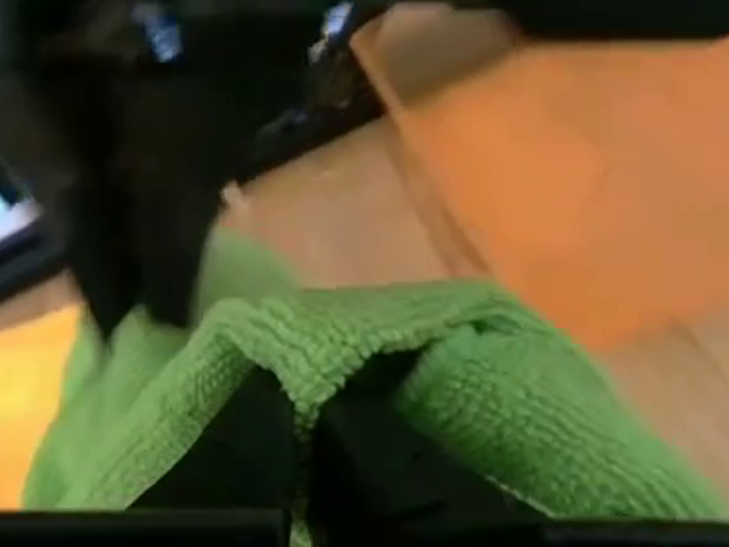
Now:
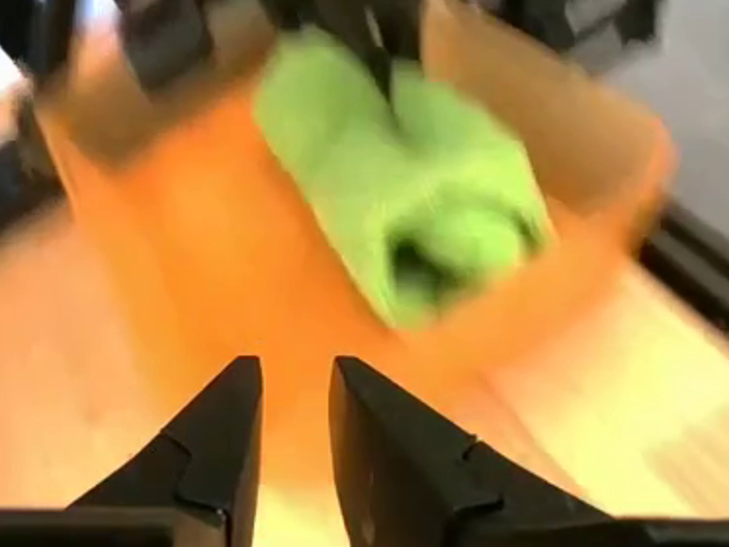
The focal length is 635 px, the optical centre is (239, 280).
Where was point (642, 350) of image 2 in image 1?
out of view
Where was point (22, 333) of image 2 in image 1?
[296, 227]
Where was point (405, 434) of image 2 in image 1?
on the gripper
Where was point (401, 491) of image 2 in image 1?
on the gripper
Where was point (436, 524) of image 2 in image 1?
on the gripper
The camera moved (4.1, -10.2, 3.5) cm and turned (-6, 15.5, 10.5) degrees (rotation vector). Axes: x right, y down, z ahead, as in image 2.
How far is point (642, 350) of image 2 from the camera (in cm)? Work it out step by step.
In image 1: out of view, so can't triangulate
Estimated depth ≈ 23.1 cm
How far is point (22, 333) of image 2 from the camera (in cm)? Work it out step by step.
In image 1: (296, 227)
Lens distortion: small
With the camera's turn undone = (296, 227) rotated by (6, -15.5, -10.5) degrees = (106, 164)
Parallax in y = 164 - 333 = -169 px
Pixels from centre = 164 - 280 = -116 px
Depth = (focal length · move down - pixels from centre · move ahead) / parallax = (635 · (-10.2) - (-116) · 3.5) / (-169) = (-6477 - (-406)) / (-169) = -6071 / (-169) = 35.9 cm
